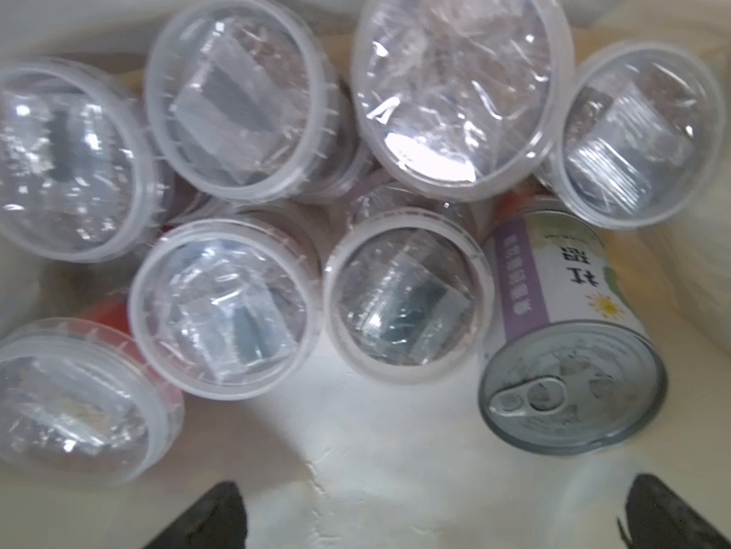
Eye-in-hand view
Q: How far away from the viewer does point (26, 130) sit?
A: around 176mm
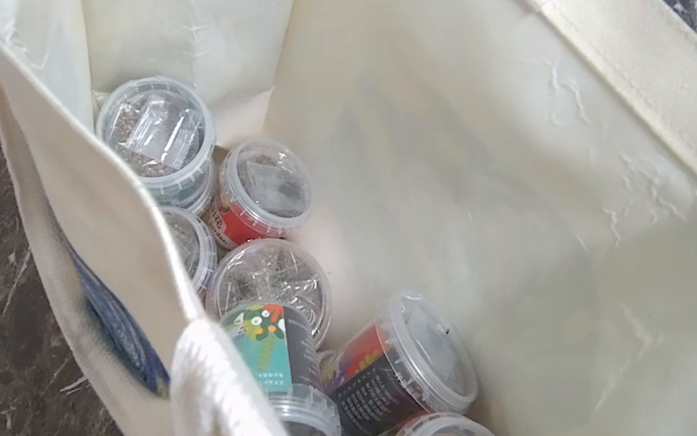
Q: How far away from the viewer does point (271, 236) sit?
A: around 338mm
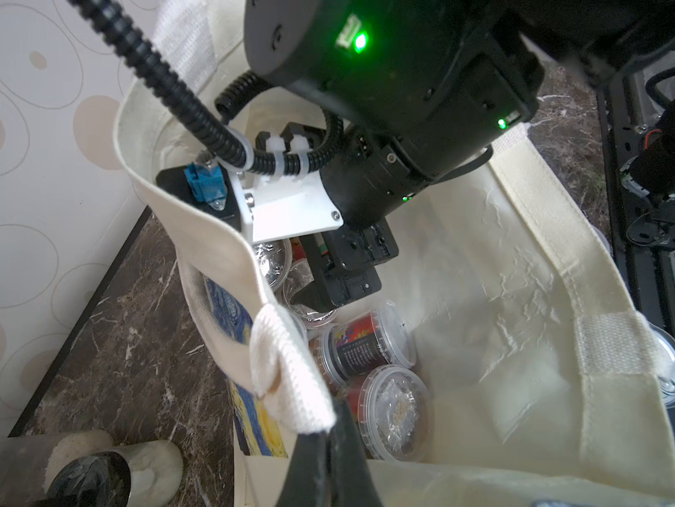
Q: How far away from the viewer does point (103, 355) sit?
A: around 394mm
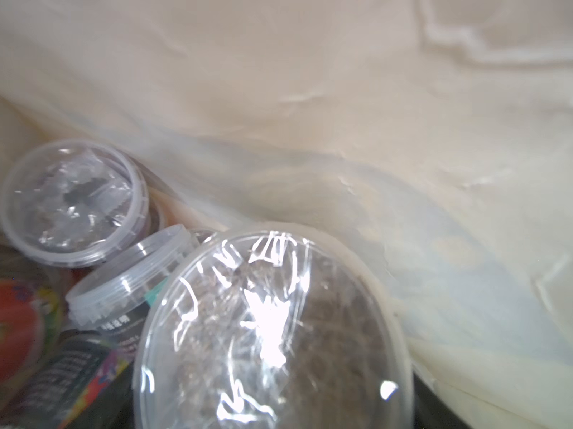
Q: How far away from the viewer does point (80, 408) sit?
A: around 92mm
